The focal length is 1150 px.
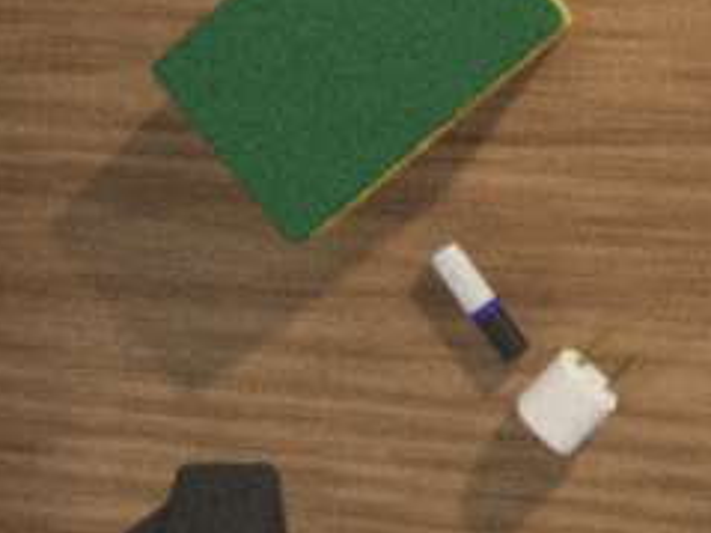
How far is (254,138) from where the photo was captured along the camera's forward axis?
0.358 meters

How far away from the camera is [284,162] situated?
1.173 feet

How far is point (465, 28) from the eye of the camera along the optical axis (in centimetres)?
33.6

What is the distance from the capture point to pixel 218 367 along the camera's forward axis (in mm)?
419

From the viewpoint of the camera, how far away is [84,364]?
0.432 meters

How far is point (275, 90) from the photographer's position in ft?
1.162

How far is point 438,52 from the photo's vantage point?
1.113 ft
